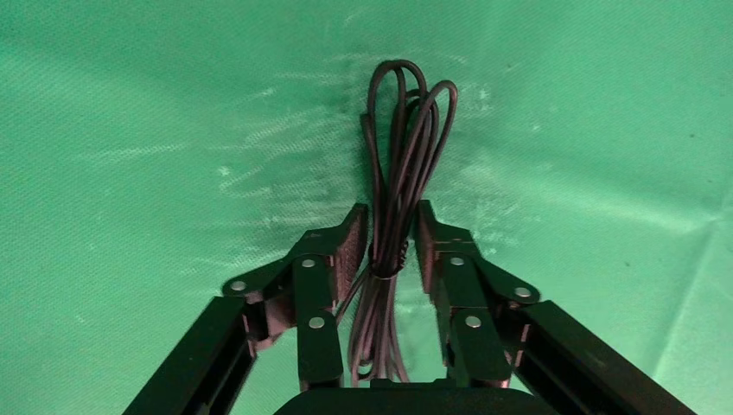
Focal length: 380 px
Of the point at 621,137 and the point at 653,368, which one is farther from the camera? The point at 653,368
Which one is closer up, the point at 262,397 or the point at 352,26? The point at 352,26
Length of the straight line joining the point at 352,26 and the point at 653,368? 238 millimetres
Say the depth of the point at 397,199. 159 millimetres
